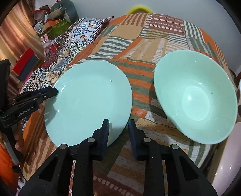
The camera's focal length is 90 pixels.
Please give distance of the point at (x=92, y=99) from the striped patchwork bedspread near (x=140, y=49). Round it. 17 centimetres
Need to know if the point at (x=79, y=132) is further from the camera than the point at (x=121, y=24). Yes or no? No
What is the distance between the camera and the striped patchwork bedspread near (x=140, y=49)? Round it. 21 centimetres
